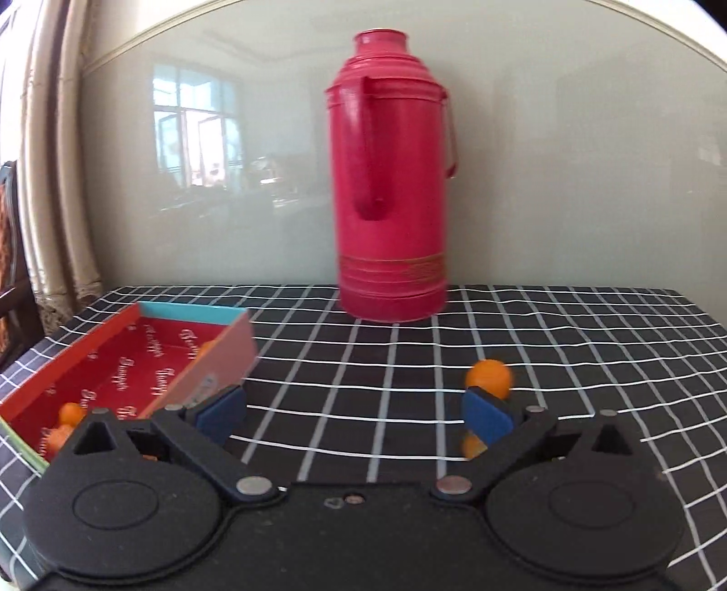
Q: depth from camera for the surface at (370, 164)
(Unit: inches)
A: 12.3 inches
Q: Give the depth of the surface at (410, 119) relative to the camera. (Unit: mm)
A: 315 millimetres
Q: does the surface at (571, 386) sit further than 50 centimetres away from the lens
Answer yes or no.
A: No
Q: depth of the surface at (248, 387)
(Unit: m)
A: 0.301 metres
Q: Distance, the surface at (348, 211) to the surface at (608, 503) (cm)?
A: 37.1 centimetres
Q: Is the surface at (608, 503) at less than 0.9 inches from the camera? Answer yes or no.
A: No
